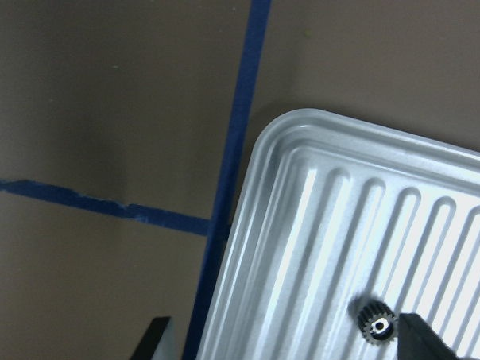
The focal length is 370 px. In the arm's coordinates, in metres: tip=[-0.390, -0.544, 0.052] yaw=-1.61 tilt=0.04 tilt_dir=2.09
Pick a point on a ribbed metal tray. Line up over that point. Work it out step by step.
Ribbed metal tray: at (358, 210)
Going straight down, the gripper lands at: (280, 282)
Offset right in the picture ≈ 0.043 m
Offset up in the picture ≈ 0.042 m
Picture right, in the arm's axes = (cos(yaw), sin(yaw)) = (cos(-1.61), sin(-1.61)) = (-0.039, -0.999)
Picture up, in the arm's axes = (-sin(yaw), cos(yaw)) = (0.999, -0.039)
Move = offset right × picture right + offset up × picture up = 0.043 × (-0.039, -0.999) + 0.042 × (0.999, -0.039) = (0.040, -0.045) m
New position = tip + move = (-0.390, -0.544) + (0.040, -0.045) = (-0.350, -0.589) m
Distance to move = √(0.040² + (-0.045)²) = 0.060 m
Lined up to begin with (within 0.02 m)? 0.060 ≥ 0.02, so no
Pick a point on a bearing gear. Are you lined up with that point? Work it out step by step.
Bearing gear: at (377, 321)
Going straight down, the gripper lands at: (280, 282)
Offset right in the picture ≈ 0.054 m
Offset up in the picture ≈ -0.020 m
Picture right, in the arm's axes = (cos(yaw), sin(yaw)) = (cos(-1.61), sin(-1.61)) = (-0.039, -0.999)
Picture up, in the arm's axes = (-sin(yaw), cos(yaw)) = (0.999, -0.039)
Move = offset right × picture right + offset up × picture up = 0.054 × (-0.039, -0.999) + (-0.020) × (0.999, -0.039) = (-0.022, -0.053) m
New position = tip + move = (-0.390, -0.544) + (-0.022, -0.053) = (-0.412, -0.597) m
Distance to move = √((-0.022)² + (-0.053)²) = 0.057 m
Lined up (within 0.02 m)? 0.057 ≥ 0.02, so no
